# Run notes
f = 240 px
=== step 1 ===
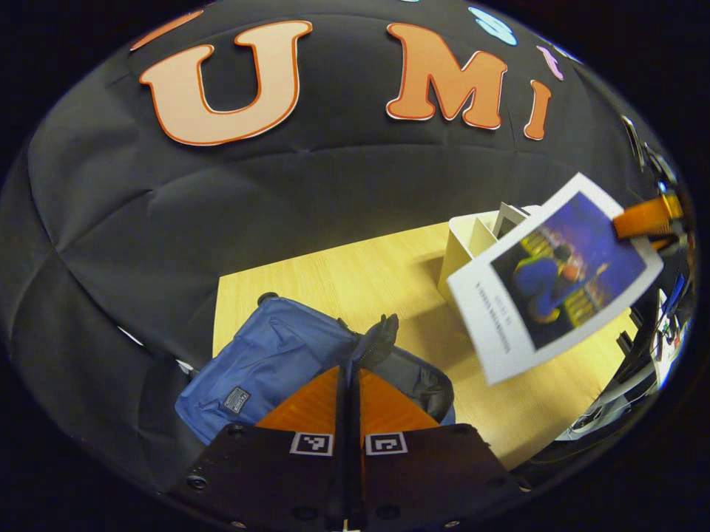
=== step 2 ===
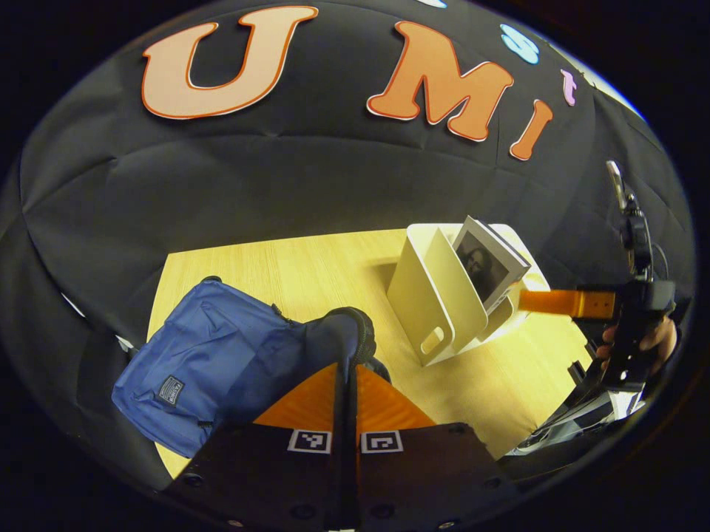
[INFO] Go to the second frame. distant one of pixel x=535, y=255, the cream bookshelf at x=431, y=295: pixel x=535, y=255
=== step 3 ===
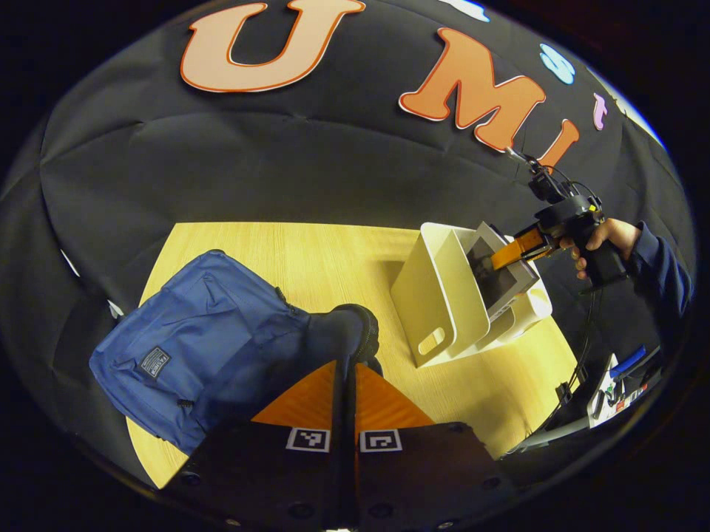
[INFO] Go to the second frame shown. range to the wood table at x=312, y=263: 58.4 cm
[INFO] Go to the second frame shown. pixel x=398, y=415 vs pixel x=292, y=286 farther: pixel x=292, y=286
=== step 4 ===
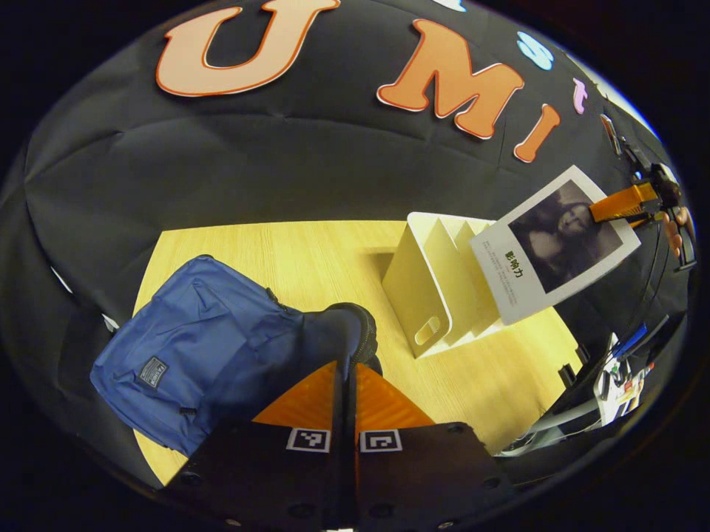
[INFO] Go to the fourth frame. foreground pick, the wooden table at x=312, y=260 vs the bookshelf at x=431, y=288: the bookshelf
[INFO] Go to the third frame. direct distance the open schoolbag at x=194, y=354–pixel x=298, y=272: 30.3 cm
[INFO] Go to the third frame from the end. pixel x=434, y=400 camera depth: 36.9 cm
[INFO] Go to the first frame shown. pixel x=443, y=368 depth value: 40.1 cm
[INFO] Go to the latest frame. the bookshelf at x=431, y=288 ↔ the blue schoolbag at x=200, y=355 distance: 37.5 cm
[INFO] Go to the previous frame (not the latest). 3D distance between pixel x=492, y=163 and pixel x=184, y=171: 78.4 cm
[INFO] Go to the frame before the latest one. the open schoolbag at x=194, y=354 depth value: 25.8 cm
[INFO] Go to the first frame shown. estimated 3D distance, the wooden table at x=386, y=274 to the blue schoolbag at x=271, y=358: 36.2 cm
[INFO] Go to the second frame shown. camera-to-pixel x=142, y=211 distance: 37.9 cm
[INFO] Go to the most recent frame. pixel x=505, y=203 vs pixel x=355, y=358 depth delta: 65.0 cm
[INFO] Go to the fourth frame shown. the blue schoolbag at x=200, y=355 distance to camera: 25.9 cm
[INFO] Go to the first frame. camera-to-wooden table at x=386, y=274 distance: 59.4 cm
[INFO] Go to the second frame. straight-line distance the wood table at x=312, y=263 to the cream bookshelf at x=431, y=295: 31.6 cm
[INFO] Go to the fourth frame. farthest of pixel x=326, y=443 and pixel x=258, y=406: pixel x=258, y=406
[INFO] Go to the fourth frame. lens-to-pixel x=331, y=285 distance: 50.7 cm
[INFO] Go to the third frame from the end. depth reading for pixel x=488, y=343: 47.7 cm
